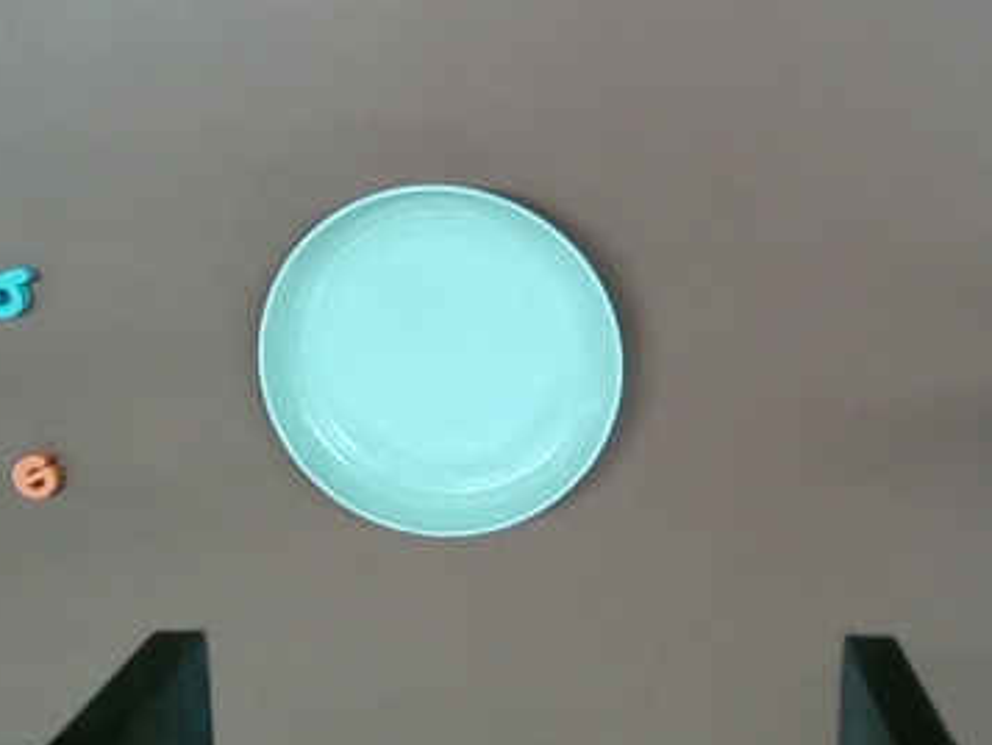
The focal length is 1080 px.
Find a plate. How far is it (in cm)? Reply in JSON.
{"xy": [443, 348], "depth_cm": 60.1}
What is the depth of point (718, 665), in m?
0.639
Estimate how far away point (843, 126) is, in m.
0.574
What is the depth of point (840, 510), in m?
0.616
